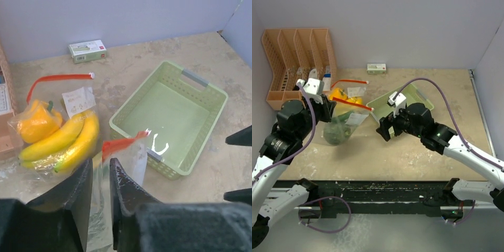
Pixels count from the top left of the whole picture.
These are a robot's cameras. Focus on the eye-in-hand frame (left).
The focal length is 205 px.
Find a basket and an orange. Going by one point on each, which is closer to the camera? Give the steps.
Basket: pixel (172, 113), depth ≈ 60.4 cm
Orange: pixel (36, 121), depth ≈ 37.7 cm
Depths: 37.7 < 60.4
Closer: orange
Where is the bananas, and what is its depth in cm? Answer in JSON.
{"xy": [65, 144], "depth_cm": 41.1}
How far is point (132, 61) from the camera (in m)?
0.701
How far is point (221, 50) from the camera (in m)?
0.792
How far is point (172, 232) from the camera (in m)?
0.031
